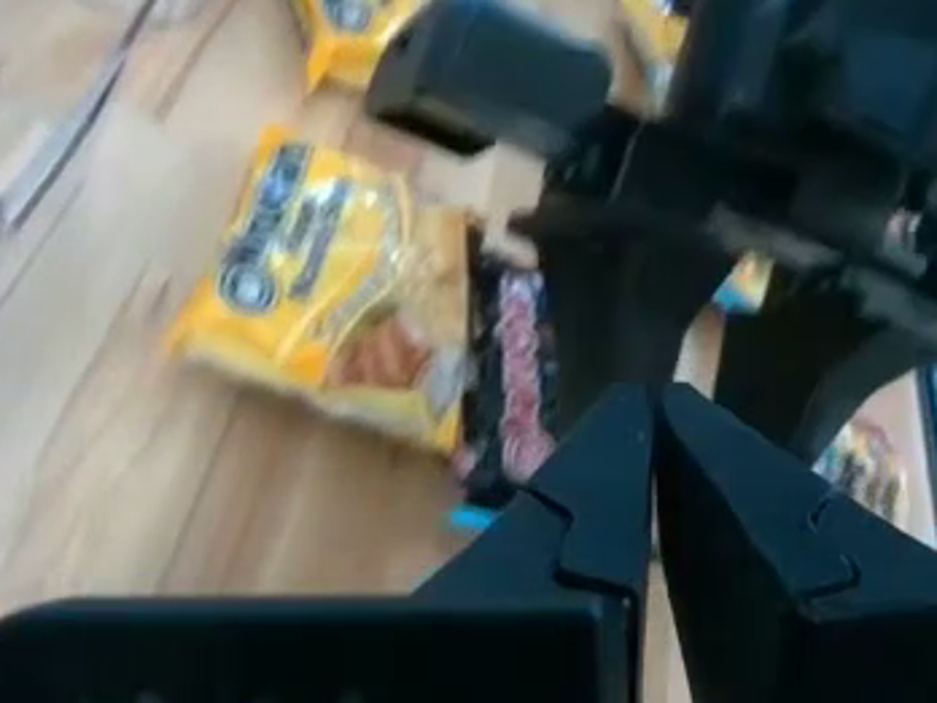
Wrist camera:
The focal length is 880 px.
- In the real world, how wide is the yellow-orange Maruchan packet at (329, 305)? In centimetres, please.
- 10 cm
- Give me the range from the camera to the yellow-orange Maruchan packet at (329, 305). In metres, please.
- 0.34 m
